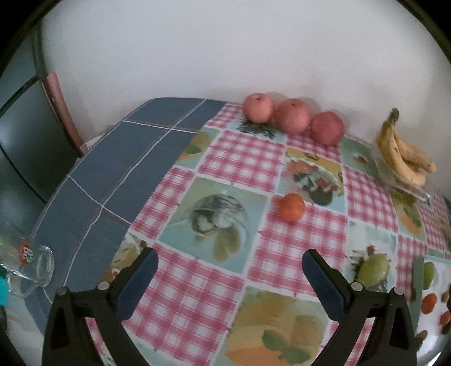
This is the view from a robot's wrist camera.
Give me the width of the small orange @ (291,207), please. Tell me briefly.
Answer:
Looks like 36 mm.
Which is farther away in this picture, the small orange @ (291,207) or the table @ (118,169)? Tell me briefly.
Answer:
The table is farther.
